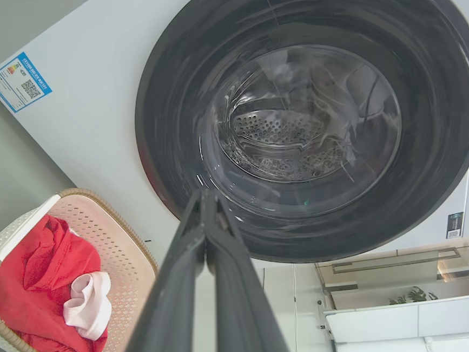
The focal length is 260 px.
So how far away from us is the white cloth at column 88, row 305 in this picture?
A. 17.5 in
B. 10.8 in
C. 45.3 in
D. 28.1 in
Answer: A. 17.5 in
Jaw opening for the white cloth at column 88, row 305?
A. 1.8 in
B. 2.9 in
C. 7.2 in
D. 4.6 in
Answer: B. 2.9 in
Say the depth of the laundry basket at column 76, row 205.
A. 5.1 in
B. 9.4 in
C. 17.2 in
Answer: C. 17.2 in
